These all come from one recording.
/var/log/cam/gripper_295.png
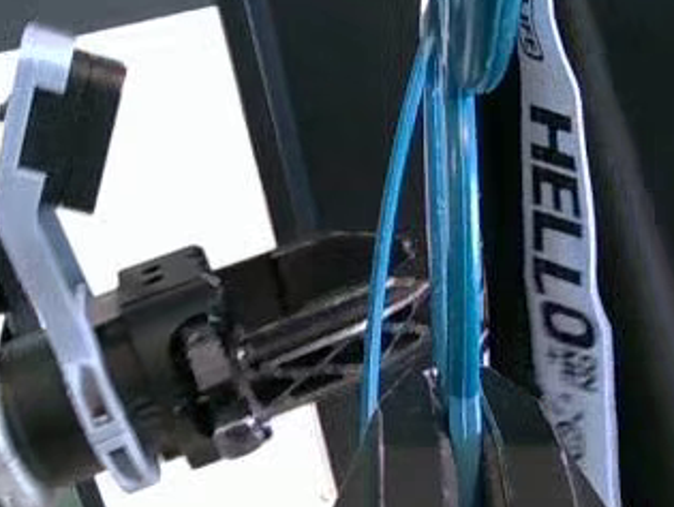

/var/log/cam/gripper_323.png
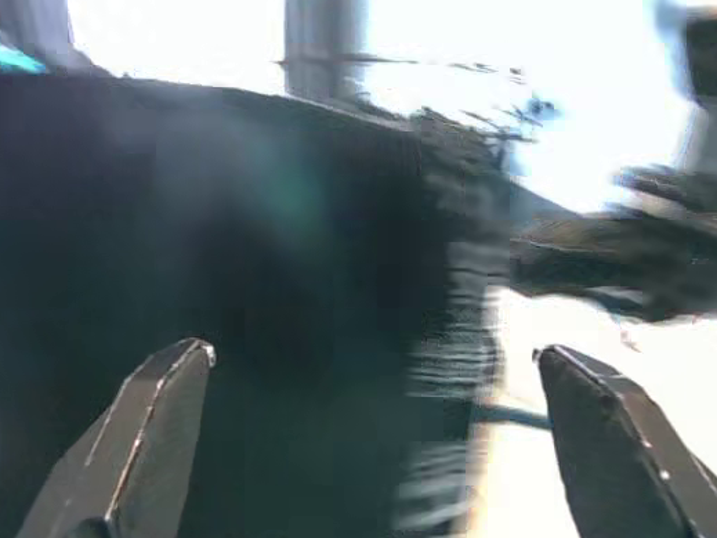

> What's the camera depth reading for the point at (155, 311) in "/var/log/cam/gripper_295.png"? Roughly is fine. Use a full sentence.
The point at (155, 311) in "/var/log/cam/gripper_295.png" has a depth from the camera of 10 inches.
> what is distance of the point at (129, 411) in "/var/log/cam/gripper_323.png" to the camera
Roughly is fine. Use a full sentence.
Looking through the camera, the point at (129, 411) in "/var/log/cam/gripper_323.png" is about 3 inches away.
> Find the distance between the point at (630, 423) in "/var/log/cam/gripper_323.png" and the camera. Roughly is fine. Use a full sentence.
The camera is separated from the point at (630, 423) in "/var/log/cam/gripper_323.png" by 3 inches.
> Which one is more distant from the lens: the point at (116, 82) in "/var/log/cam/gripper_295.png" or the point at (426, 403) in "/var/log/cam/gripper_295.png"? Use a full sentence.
Comparing how far the point at (116, 82) in "/var/log/cam/gripper_295.png" and the point at (426, 403) in "/var/log/cam/gripper_295.png" are from the camera, the farther is the point at (116, 82) in "/var/log/cam/gripper_295.png".
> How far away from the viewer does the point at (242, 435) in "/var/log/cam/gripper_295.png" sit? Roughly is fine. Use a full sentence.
The distance from the camera to the point at (242, 435) in "/var/log/cam/gripper_295.png" comes out to 10 inches.
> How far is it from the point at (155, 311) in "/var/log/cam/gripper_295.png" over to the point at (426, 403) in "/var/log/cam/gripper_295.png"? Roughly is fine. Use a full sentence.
The distance separating the point at (155, 311) in "/var/log/cam/gripper_295.png" and the point at (426, 403) in "/var/log/cam/gripper_295.png" is roughly 7 inches.
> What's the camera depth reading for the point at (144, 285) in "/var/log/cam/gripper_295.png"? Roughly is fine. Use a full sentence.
In camera coordinates, the point at (144, 285) in "/var/log/cam/gripper_295.png" has a depth of 10 inches.
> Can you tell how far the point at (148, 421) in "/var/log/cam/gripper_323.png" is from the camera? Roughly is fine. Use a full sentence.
The point at (148, 421) in "/var/log/cam/gripper_323.png" sits 3 inches from the camera.
